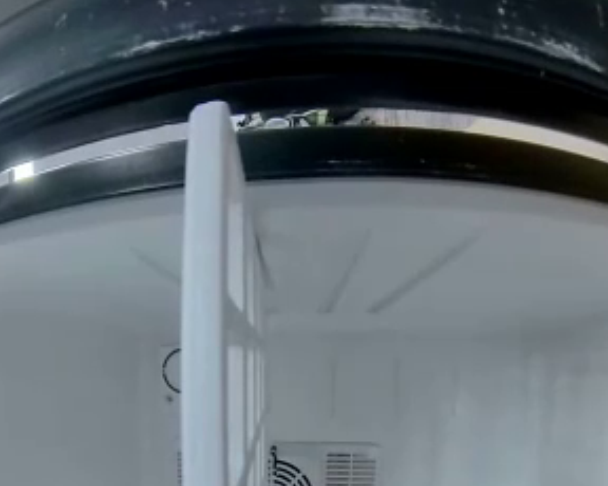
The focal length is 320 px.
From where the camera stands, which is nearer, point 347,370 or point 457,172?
point 457,172

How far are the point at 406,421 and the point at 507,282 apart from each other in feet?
0.572

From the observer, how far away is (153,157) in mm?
108

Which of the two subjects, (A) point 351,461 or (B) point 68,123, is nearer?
(B) point 68,123

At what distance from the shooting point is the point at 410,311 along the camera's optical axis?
0.725ft

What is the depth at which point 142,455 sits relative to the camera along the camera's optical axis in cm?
23.7

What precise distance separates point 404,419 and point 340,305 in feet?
0.480

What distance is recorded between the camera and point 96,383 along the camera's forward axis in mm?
202

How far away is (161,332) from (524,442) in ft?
1.249

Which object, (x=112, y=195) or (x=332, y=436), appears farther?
(x=332, y=436)

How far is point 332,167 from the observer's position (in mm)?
104

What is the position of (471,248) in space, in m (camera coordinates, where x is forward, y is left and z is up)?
(0.139, -0.073, 0.001)

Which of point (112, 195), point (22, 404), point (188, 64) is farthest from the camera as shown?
point (22, 404)

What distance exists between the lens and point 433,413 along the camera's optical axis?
0.268 meters

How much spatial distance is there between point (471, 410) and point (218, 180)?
31.7 cm

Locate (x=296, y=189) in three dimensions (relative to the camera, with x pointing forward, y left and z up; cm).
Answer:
(10.2, 0.2, 1.7)

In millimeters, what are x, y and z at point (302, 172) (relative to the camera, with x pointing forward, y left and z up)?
(103, 0, 22)

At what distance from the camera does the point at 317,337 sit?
29.0cm

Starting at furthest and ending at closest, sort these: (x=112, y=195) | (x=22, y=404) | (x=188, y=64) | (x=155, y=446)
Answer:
(x=155, y=446)
(x=22, y=404)
(x=112, y=195)
(x=188, y=64)

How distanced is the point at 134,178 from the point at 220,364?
3.08 inches

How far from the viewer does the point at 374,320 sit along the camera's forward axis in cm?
25.5

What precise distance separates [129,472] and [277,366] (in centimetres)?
17.9

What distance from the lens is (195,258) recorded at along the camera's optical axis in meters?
0.066
